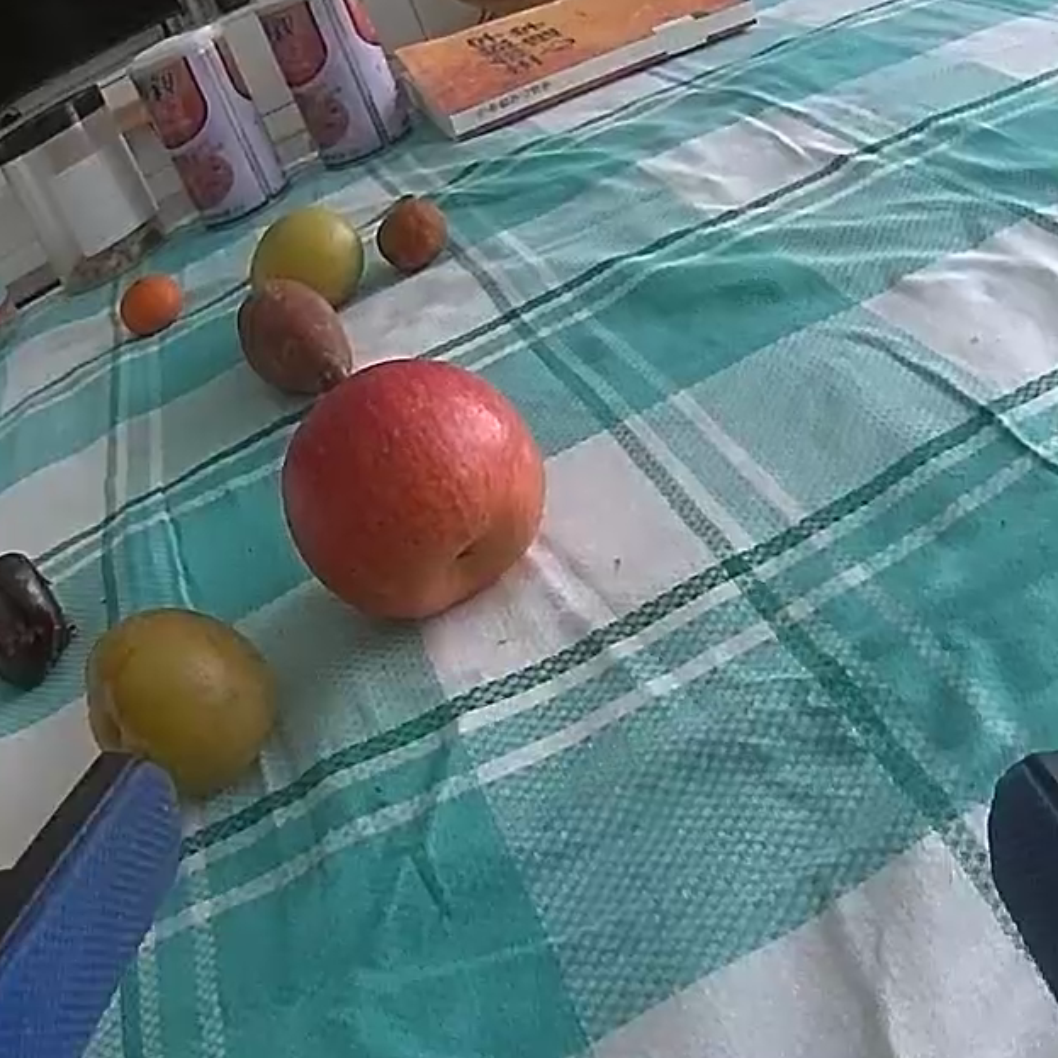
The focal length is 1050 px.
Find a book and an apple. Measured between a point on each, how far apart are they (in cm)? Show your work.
Book: pixel (472, 80), depth ≈ 61.0 cm
Apple: pixel (415, 471), depth ≈ 24.8 cm
Offset in the image plane ≈ 24.0 cm
Depth offset = 61.0 - 24.8 = 36.2 cm
Straight-line distance = sqrt(offset in the image plane^2 + depth offset^2) = sqrt(24.0^2 + 36.2^2) = 43.4 cm
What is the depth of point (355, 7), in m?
0.598
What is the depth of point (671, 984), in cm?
17.9
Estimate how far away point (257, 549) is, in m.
0.334
